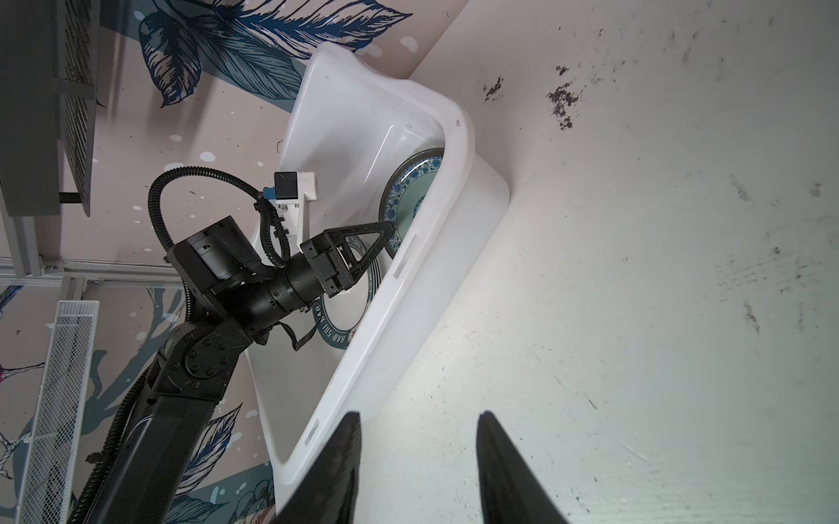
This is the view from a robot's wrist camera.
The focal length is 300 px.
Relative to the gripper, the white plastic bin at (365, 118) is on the left.
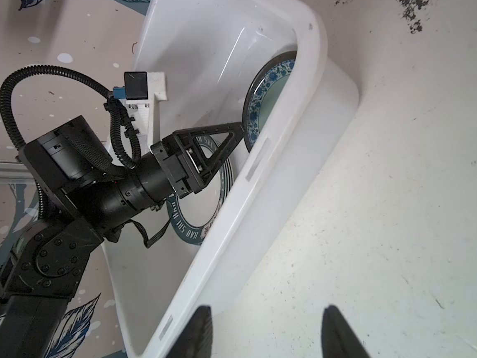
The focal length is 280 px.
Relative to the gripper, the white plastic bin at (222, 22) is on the left.
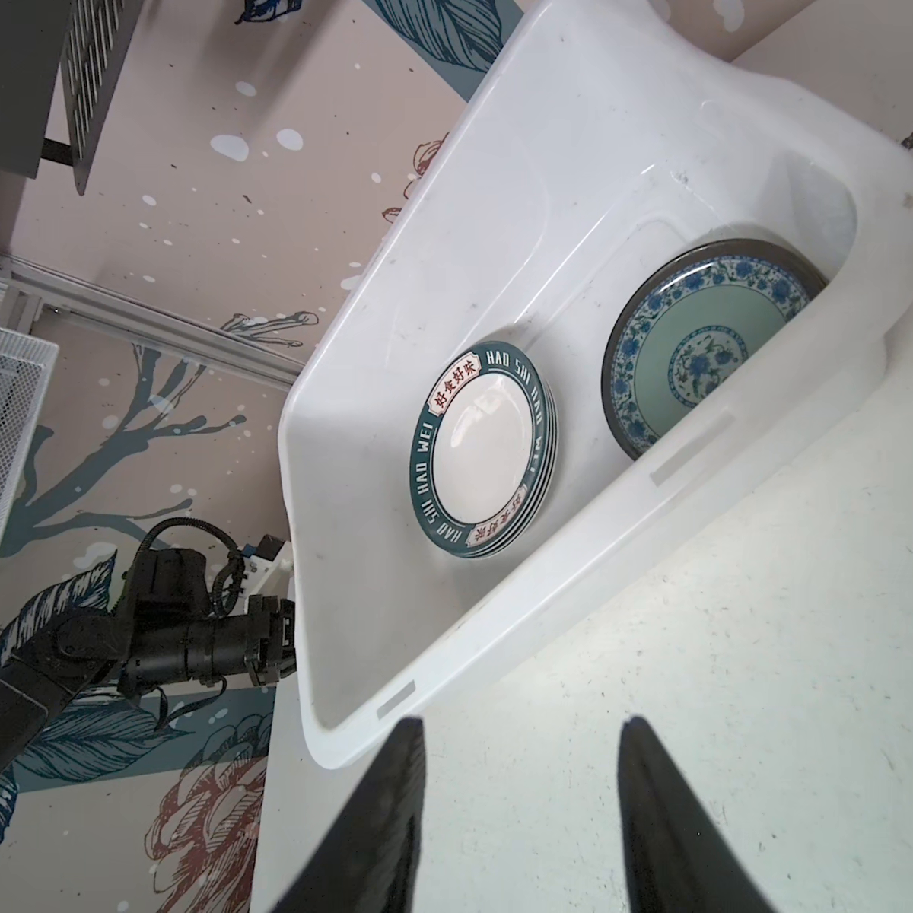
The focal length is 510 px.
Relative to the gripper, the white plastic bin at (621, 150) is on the right.
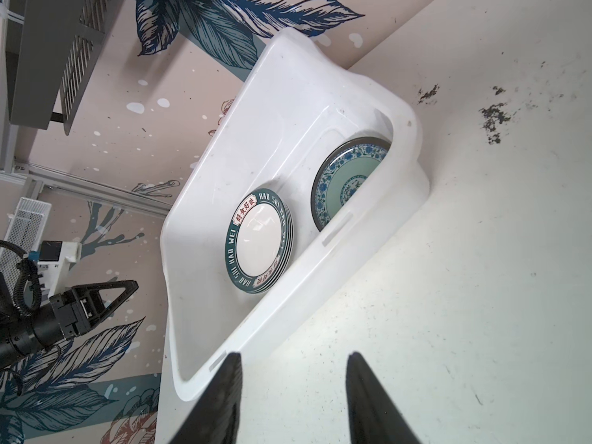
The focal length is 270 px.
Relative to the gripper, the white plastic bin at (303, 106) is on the right.
